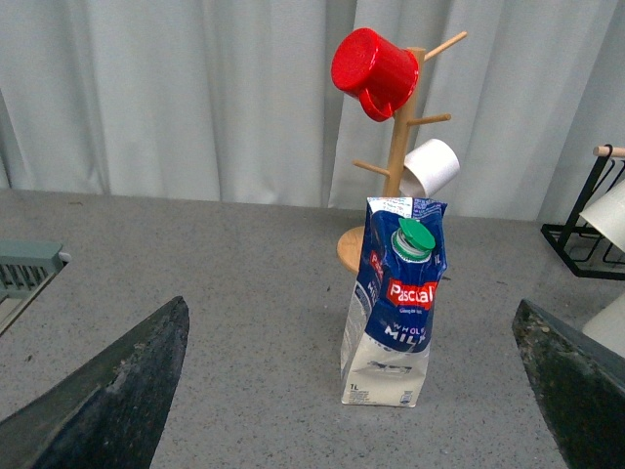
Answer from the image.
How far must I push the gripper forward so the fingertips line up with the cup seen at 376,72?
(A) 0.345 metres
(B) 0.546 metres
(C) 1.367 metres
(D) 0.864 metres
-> (A) 0.345 metres
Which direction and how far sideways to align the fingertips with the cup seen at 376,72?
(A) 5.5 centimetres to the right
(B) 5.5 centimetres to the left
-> (A) 5.5 centimetres to the right
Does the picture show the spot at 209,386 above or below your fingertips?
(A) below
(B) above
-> (A) below
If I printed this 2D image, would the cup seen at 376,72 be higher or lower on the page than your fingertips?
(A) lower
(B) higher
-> (B) higher
